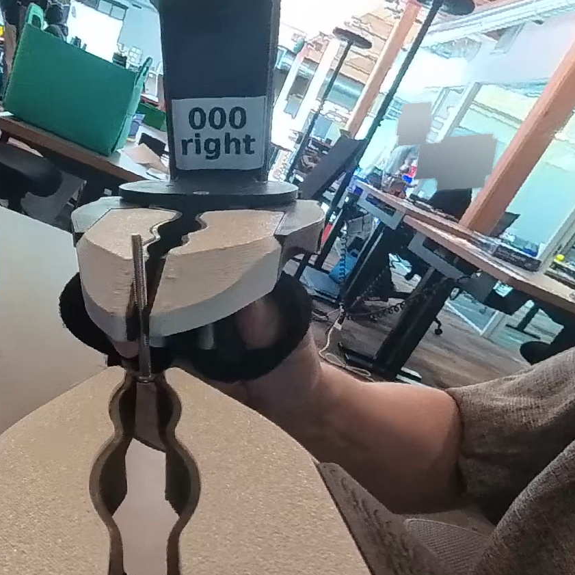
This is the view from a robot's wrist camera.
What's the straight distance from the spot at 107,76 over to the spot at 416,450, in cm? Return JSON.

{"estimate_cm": 183.0}

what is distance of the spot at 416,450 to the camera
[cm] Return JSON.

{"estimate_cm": 37.5}

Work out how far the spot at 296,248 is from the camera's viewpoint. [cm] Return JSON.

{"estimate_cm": 18.5}

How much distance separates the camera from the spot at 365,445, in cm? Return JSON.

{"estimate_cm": 35.8}

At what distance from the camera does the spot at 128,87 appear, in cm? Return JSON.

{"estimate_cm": 190.5}

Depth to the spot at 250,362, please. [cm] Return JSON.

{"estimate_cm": 19.6}

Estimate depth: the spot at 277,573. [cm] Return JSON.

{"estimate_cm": 7.0}

